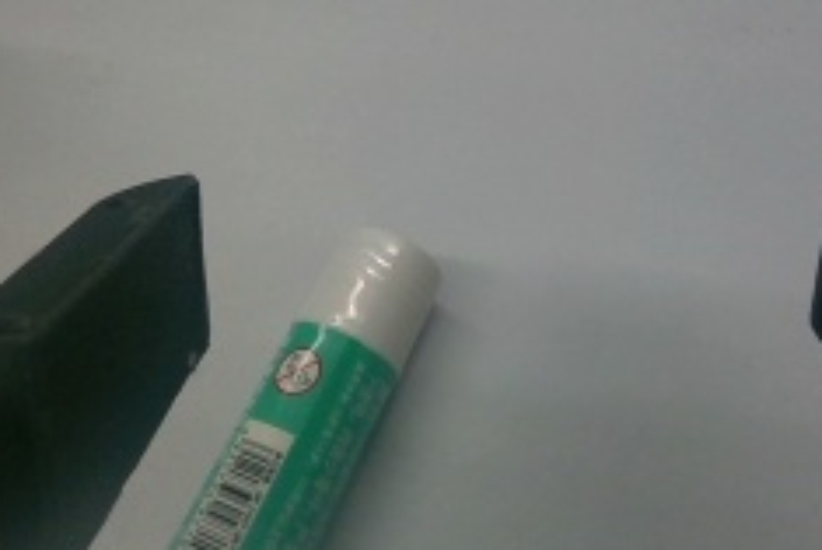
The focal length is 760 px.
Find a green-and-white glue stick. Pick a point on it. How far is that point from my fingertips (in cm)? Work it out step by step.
Where the fingertips would meet: pixel (499, 211), depth ≈ 11.2 cm
Green-and-white glue stick: pixel (246, 541), depth ≈ 13.3 cm
Ahead = object depth - fingertip depth = 13.3 - 11.2 = 2.1 cm
Right of the fingertips ≈ -4.3 cm
Down from the fingertips ≈ 5.9 cm
Straight-line distance = sqrt(ahead^2 + right^2 + down^2) = sqrt(2.1^2 + (-4.3)^2 + 5.9^2) = 7.6 cm
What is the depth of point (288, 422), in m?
0.14
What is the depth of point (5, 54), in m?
0.26
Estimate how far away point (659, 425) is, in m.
0.16
